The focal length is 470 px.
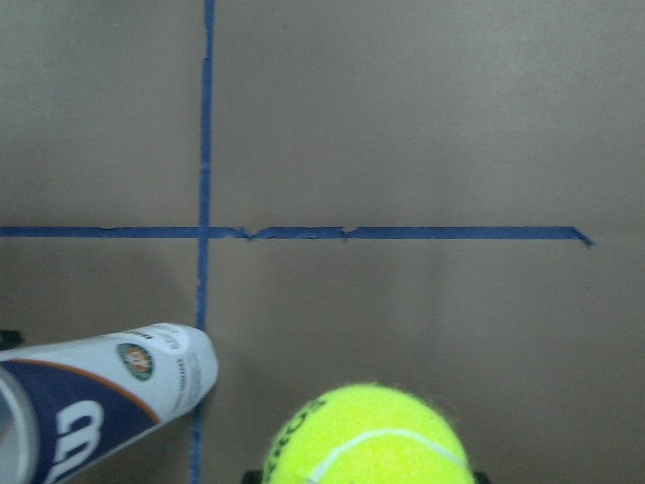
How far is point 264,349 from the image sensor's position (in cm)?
39.2

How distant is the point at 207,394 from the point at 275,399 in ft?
0.20

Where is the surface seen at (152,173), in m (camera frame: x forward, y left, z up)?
(0.426, 0.156, 0.061)

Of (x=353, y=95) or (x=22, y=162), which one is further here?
(x=22, y=162)

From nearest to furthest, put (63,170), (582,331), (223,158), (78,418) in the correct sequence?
(78,418), (582,331), (223,158), (63,170)

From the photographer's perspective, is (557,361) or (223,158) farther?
(223,158)

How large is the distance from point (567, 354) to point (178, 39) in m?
0.42

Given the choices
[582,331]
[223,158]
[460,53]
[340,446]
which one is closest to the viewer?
[340,446]

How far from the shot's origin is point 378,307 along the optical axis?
0.38 m

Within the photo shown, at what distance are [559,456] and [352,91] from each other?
32.9 cm

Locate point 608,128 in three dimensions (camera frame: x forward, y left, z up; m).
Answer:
(0.355, -0.217, 0.085)

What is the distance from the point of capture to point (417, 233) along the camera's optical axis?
0.38m

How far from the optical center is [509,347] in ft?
1.18

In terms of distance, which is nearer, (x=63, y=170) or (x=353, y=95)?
(x=353, y=95)

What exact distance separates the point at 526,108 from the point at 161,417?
0.35 meters

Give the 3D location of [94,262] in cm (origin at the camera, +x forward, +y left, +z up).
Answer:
(43.1, 21.2, -2.1)

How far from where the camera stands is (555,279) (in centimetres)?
35.5

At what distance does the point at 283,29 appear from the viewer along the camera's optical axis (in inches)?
16.07

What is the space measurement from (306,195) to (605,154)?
0.766 feet

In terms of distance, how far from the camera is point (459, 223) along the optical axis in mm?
370

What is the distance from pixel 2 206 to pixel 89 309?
0.14 m

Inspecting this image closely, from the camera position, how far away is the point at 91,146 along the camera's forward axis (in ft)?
1.45

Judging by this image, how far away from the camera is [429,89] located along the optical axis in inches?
15.01
